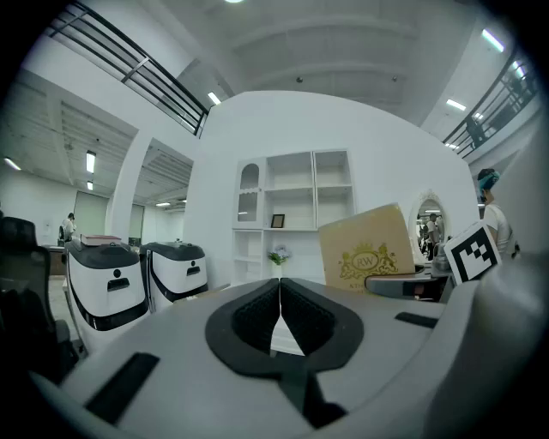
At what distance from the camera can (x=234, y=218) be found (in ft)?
3.546

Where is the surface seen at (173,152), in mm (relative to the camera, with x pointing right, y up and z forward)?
(-1522, 985, 1507)

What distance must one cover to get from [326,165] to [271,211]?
66.1cm

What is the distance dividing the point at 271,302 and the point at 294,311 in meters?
0.019

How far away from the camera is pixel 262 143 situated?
1375 millimetres

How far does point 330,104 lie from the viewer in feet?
3.780

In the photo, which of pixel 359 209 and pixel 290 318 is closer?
pixel 290 318

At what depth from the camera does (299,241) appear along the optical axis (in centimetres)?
112.1

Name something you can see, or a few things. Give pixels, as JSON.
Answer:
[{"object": "book", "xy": [364, 253]}]

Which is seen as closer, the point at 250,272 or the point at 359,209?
the point at 359,209

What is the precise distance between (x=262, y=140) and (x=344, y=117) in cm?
94.3

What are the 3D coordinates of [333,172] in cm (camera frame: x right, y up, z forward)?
(52.5, 41.7, 109.5)

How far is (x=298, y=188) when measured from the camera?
963mm

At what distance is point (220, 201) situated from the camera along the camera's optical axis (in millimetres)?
1473

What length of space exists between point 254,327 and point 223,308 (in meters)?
0.027

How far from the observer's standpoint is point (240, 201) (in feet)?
3.567

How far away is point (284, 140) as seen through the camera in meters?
1.285

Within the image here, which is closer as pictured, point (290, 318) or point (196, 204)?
point (290, 318)
